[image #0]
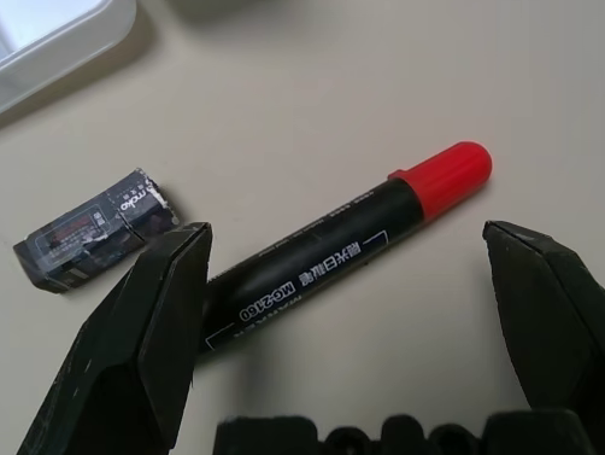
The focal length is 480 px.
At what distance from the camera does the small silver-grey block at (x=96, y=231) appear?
Approx. 0.140 m
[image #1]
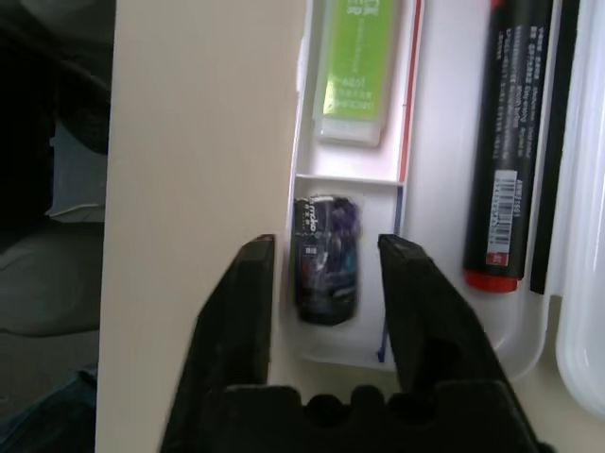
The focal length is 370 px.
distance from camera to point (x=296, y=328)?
Approx. 0.137 m
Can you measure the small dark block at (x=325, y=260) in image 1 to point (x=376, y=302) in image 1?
Approx. 0.027 m
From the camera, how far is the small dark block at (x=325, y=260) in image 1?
Approx. 0.125 m
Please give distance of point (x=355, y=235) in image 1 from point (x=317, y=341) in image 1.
Approx. 0.042 m
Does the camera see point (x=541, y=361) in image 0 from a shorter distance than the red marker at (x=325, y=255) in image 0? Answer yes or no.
Yes
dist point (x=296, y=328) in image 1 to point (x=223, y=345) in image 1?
Approx. 0.063 m
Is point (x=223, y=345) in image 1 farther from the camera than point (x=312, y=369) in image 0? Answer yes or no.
No
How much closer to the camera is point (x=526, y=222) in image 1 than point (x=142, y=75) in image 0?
0.051 m
